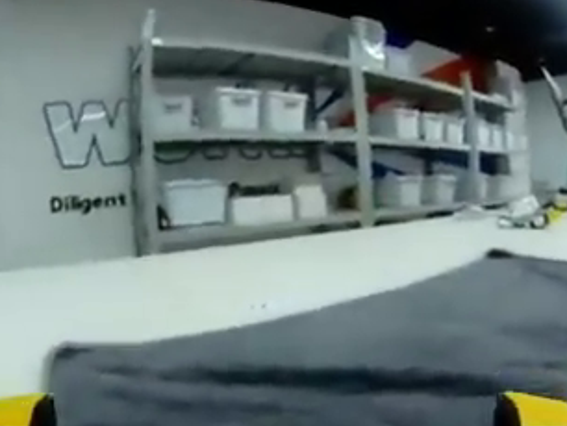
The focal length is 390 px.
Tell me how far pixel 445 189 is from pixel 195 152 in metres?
2.312

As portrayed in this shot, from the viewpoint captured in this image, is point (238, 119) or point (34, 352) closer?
point (34, 352)

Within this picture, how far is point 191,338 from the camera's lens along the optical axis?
0.378 m

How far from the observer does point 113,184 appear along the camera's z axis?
2484mm

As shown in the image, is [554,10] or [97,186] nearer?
[97,186]

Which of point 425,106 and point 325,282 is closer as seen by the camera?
point 325,282

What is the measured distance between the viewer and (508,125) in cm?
442.3

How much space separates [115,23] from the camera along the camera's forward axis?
8.082ft

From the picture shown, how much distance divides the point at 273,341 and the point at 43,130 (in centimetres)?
252.8

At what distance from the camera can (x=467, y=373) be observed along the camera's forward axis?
0.248m

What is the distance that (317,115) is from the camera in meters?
3.312

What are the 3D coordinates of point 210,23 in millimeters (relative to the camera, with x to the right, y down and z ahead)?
(-568, -1517, 2841)

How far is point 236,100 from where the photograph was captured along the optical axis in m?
2.218

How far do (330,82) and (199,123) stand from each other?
4.432ft

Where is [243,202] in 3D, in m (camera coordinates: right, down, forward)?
(-0.263, -0.068, 2.598)

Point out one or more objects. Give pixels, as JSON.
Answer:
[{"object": "white tabletop", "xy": [225, 276]}]

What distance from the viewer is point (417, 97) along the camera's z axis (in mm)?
3657

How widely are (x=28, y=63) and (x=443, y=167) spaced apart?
4.088 meters
